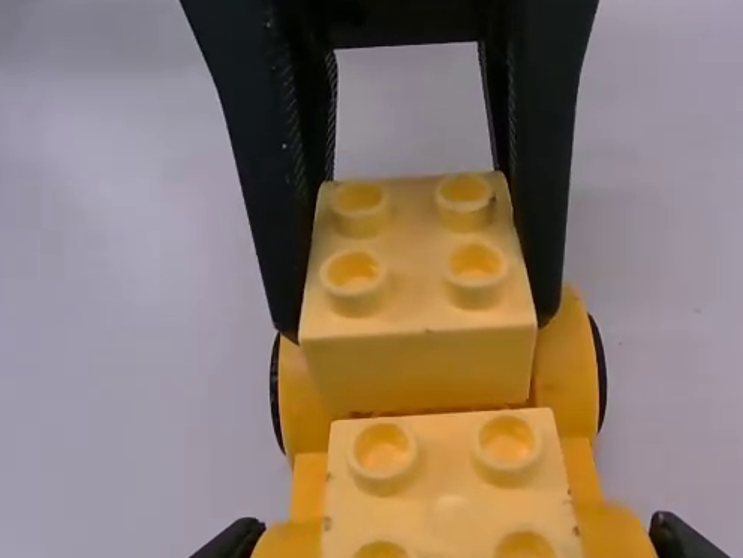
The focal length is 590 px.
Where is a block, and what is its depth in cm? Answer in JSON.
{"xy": [420, 323], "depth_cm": 8.2}
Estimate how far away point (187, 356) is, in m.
0.15
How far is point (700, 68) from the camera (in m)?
0.24
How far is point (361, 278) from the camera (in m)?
0.09
